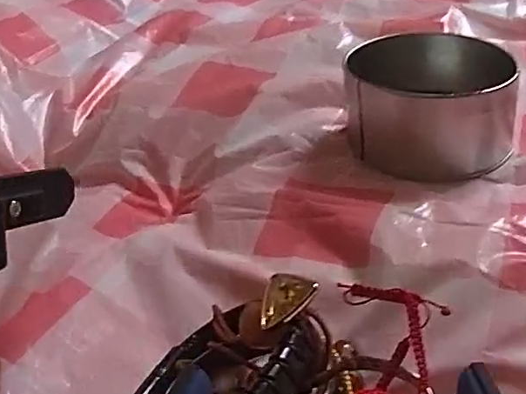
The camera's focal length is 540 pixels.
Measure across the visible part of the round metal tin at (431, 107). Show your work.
Real span ≈ 9.1 cm
Opposite edges: (346, 107), (516, 107)
Apparent span = 516 - 346 = 170 px
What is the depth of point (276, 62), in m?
0.338
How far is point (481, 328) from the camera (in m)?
0.195
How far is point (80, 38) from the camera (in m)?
0.389
